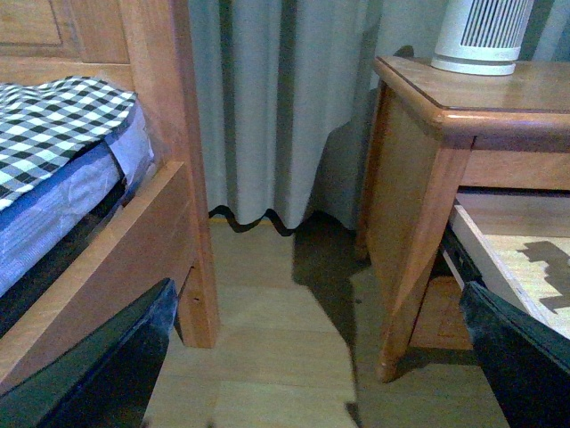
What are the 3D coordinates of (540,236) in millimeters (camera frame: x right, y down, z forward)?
(331, 23, 456)

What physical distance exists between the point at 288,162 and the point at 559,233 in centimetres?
58.0

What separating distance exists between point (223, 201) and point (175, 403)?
53.8 cm

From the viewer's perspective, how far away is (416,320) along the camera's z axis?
0.542 meters

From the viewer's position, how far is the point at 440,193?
1.378 ft

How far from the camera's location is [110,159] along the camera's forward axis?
349 millimetres

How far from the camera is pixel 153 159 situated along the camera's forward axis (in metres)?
0.452

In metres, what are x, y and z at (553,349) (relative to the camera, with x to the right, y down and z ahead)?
(0.055, 0.027, 0.072)

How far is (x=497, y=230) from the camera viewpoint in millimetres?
458

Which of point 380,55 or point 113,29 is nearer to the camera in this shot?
point 113,29

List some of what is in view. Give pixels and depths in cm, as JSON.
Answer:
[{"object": "checked cover", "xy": [53, 117], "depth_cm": 32.0}, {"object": "nightstand", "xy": [419, 178], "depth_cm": 44.9}, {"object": "tall white ribbed appliance", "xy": [481, 37], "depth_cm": 54.0}]

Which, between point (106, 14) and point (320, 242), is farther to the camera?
point (320, 242)

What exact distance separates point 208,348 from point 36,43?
21.28 inches

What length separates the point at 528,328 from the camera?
78mm

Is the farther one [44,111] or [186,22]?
[186,22]

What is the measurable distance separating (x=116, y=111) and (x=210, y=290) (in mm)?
359

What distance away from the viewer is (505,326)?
3.27 inches

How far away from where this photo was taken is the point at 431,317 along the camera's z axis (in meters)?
0.536
